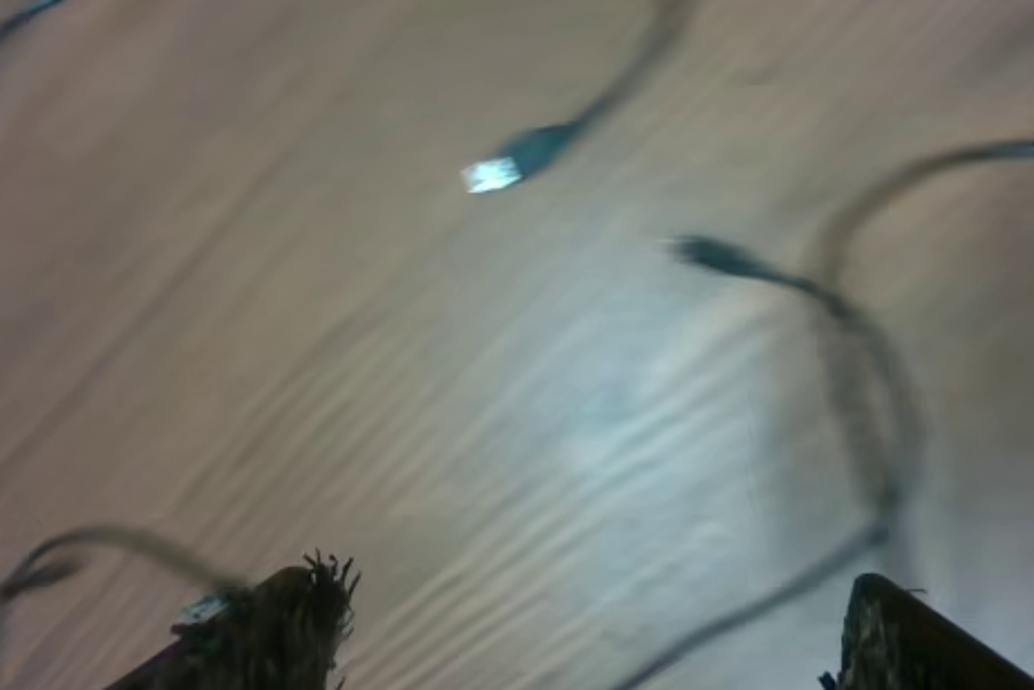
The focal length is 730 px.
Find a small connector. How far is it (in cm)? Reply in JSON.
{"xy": [536, 146], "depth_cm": 32.5}
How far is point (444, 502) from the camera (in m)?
0.34
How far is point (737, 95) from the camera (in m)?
0.30
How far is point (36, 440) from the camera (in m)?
0.40
